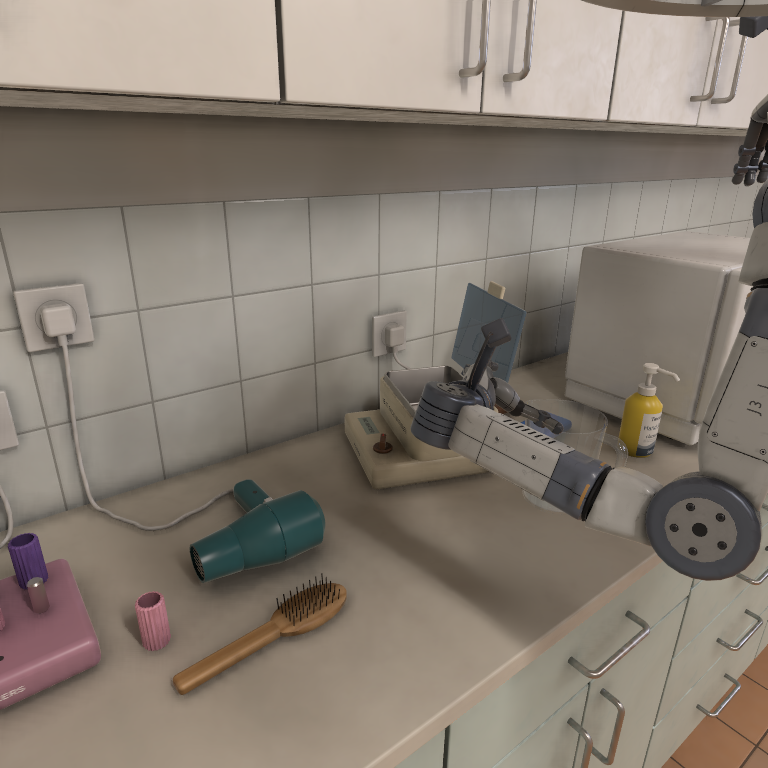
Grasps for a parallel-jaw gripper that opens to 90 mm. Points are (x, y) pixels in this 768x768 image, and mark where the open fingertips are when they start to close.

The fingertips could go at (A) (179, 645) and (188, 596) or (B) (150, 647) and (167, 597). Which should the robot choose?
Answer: B

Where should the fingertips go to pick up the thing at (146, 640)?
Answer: [[128, 630], [177, 614]]

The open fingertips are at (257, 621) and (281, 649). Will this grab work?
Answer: Yes

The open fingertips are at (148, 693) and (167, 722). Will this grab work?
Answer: No

